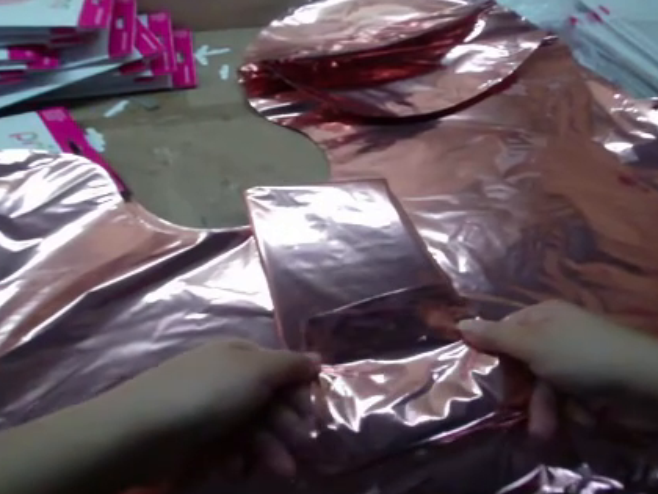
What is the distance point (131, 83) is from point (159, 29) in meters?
0.096

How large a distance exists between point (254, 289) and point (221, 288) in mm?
22

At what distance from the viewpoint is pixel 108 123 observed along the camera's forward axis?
44.8cm

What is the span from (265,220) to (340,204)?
54 mm

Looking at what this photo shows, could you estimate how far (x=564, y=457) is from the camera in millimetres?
275

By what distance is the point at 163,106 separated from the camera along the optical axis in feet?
1.521

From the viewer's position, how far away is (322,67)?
0.466 m

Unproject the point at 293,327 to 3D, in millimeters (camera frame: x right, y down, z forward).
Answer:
(-20, 61, 310)

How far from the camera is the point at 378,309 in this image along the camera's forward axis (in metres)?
0.309

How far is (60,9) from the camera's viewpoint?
0.405m

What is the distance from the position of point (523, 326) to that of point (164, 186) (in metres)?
0.291

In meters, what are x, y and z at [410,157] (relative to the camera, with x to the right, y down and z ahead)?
(0.070, -0.101, 0.414)

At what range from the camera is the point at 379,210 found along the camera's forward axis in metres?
0.358

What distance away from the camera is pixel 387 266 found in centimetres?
33.7

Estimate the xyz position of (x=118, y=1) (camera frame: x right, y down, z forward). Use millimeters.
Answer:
(-205, -317, 464)

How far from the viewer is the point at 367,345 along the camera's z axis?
306 mm
